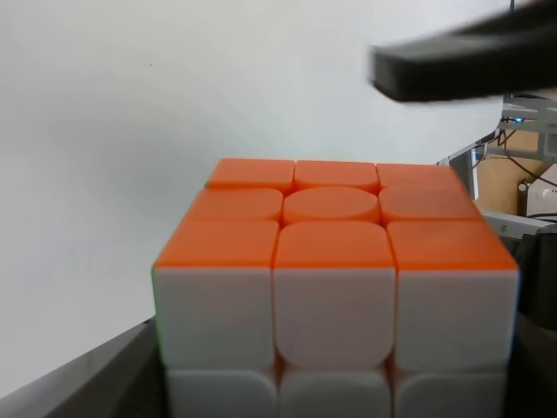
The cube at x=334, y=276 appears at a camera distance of 8.4 cm.
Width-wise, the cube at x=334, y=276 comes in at 1.7 cm.
